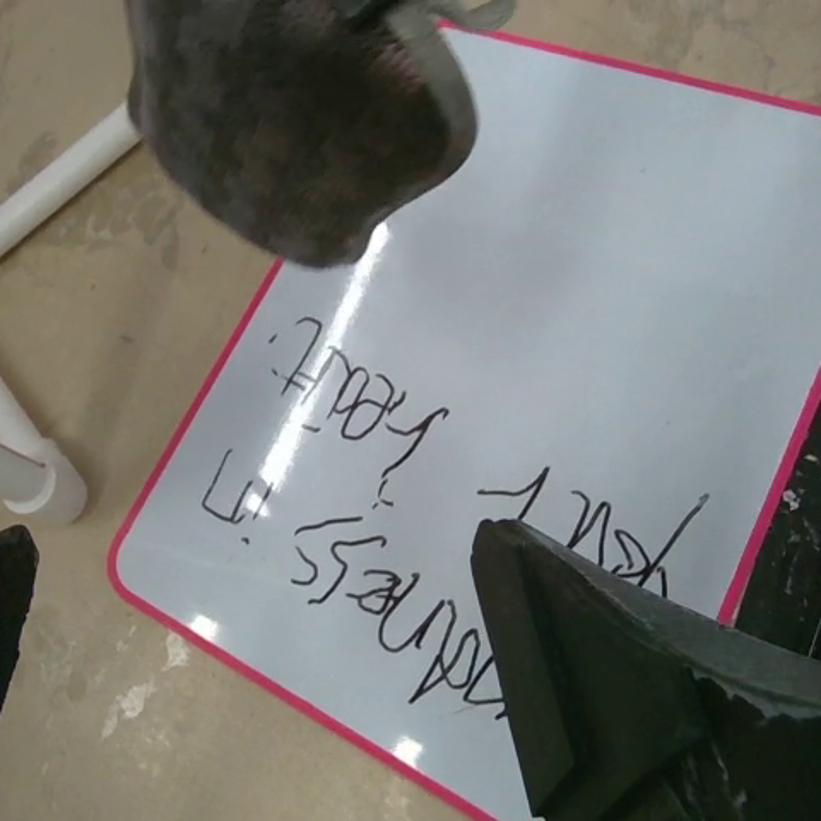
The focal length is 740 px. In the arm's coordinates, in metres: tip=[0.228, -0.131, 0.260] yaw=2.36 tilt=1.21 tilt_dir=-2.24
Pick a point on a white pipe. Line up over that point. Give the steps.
White pipe: pixel (110, 141)
Going straight down, the gripper lands at: (420, 629)
Error right in the picture ≈ -0.189 m
Error up in the picture ≈ 0.321 m
Picture right, in the arm's axes = (cos(yaw), sin(yaw)) = (cos(2.36), sin(2.36)) = (-0.710, 0.704)
Picture up, in the arm's axes = (-sin(yaw), cos(yaw)) = (-0.704, -0.710)
Move = error right × picture right + error up × picture up = -0.189 × (-0.710, 0.704) + 0.321 × (-0.704, -0.710) = (-0.092, -0.361) m
Target = tip + move = (0.228, -0.131) + (-0.092, -0.361) = (0.136, -0.492) m
Distance to move = √((-0.092)² + (-0.361)²) = 0.373 m
Lined up already (within 0.02 m)? 0.373 ≥ 0.02, so no
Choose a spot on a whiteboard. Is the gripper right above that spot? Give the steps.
Whiteboard: pixel (558, 360)
Going straight down, the gripper lands at: (420, 629)
Error right in the picture ≈ 0.083 m
Error up in the picture ≈ 0.138 m
Picture right, in the arm's axes = (cos(yaw), sin(yaw)) = (cos(2.36), sin(2.36)) = (-0.710, 0.704)
Picture up, in the arm's axes = (-sin(yaw), cos(yaw)) = (-0.704, -0.710)
Move = error right × picture right + error up × picture up = 0.083 × (-0.710, 0.704) + 0.138 × (-0.704, -0.710) = (-0.156, -0.040) m
Target = tip + move = (0.228, -0.131) + (-0.156, -0.040) = (0.072, -0.171) m
Distance to move = √((-0.156)² + (-0.040)²) = 0.161 m
Lined up (within 0.02 m)? 0.161 ≥ 0.02, so no
